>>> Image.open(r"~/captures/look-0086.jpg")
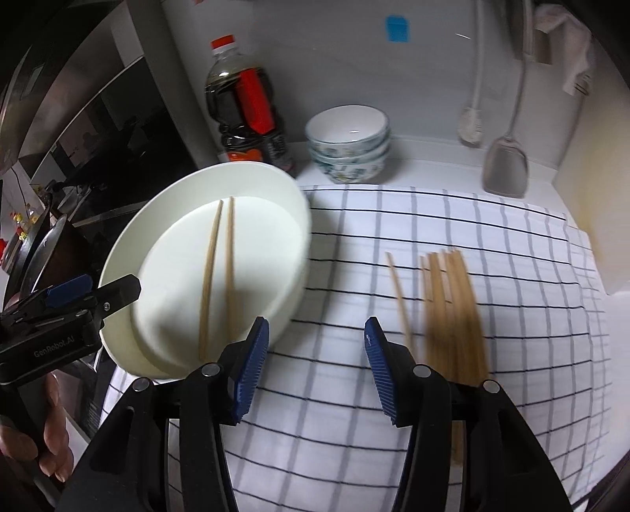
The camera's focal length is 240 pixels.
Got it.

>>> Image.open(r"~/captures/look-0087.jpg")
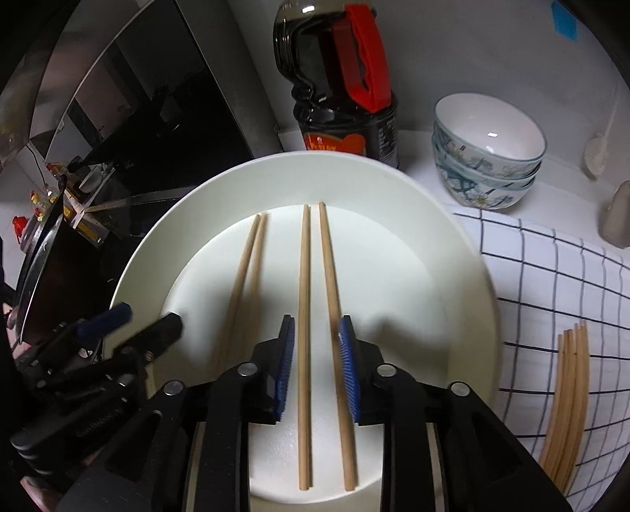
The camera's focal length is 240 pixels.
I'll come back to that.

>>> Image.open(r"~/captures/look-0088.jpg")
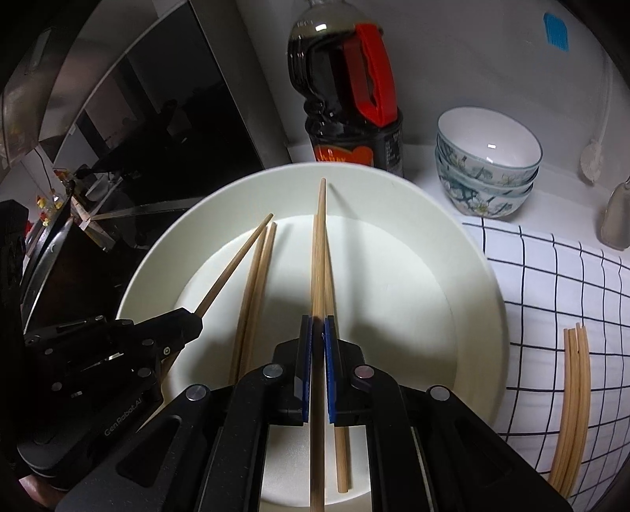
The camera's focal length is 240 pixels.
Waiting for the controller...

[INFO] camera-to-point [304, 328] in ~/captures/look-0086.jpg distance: 244 mm.
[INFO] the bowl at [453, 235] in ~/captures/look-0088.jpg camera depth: 139 mm.
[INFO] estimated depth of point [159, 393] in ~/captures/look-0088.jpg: 84 mm.
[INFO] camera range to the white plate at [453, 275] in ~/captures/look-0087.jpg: 137 mm.
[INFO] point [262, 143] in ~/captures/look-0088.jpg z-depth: 272 mm.
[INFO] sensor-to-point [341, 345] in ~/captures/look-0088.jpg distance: 98 mm.
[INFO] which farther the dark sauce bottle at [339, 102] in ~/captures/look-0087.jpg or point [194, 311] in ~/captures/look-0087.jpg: Point [194, 311] in ~/captures/look-0087.jpg.
